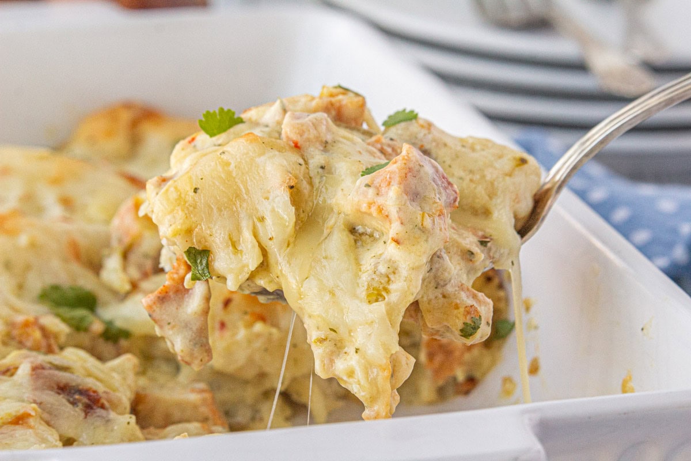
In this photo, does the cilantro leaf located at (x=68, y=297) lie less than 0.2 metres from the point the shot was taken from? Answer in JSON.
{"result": false}
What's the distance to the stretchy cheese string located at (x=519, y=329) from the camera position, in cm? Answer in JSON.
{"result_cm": 33.1}
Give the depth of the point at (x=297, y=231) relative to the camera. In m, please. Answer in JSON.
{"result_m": 0.305}
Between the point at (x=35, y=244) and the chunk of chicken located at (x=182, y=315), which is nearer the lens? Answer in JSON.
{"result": "chunk of chicken located at (x=182, y=315)"}
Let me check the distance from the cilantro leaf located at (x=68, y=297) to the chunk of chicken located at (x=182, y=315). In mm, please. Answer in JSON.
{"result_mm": 80}
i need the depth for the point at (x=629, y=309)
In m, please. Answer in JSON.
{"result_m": 0.339}
